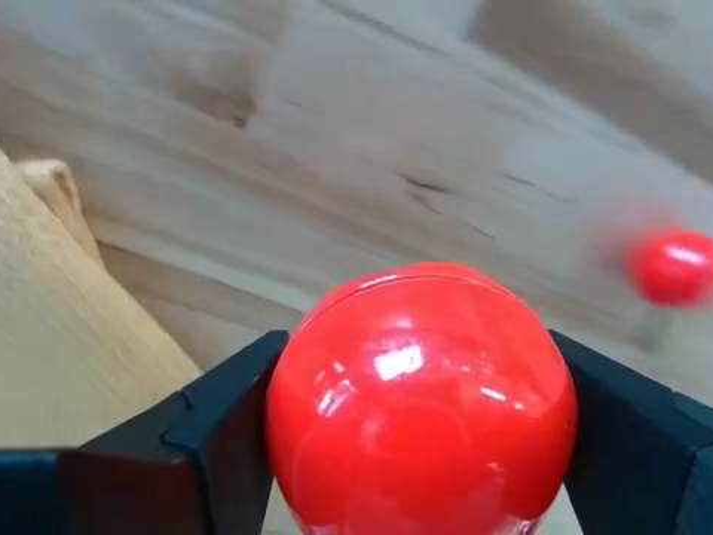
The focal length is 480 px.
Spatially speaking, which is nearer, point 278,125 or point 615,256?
point 278,125

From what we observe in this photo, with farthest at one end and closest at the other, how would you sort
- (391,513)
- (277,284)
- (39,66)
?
(277,284) > (39,66) > (391,513)

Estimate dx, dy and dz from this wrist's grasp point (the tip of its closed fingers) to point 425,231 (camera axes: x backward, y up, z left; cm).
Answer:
(-2.5, 3.0, -0.5)

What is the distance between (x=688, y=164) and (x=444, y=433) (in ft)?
0.362

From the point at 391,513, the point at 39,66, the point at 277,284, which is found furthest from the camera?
the point at 277,284

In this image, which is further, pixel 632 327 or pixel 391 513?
pixel 632 327

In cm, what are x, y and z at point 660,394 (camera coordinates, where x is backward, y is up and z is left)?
(-7.3, -2.0, -4.8)

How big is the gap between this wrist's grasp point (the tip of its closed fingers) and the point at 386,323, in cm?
3.4

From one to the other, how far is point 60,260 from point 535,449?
0.114 m

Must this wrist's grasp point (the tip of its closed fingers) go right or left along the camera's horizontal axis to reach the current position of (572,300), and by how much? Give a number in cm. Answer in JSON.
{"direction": "right", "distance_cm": 5.3}

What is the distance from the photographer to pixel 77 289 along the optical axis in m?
0.124

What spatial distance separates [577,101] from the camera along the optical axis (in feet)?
0.393

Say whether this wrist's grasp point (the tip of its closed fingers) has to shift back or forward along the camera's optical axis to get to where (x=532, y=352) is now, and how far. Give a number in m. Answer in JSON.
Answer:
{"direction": "back", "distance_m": 0.031}

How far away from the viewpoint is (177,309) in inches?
5.62

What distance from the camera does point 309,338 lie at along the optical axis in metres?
0.082

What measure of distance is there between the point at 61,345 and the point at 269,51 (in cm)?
9.5

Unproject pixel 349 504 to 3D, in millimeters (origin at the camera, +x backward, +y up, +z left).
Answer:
(-75, -37, 1)

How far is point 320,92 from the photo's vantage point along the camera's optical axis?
4.61 inches

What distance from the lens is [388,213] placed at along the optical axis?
5.18 inches

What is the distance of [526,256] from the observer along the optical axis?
0.139 meters

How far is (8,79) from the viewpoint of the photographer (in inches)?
4.46

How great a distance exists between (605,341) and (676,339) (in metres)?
0.025

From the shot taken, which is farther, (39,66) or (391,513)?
(39,66)

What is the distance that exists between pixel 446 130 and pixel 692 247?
7.9cm

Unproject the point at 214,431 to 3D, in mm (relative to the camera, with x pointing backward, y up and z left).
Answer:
(-65, -22, 19)

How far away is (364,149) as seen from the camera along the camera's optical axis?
12.4 centimetres

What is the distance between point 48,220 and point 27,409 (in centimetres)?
5.7
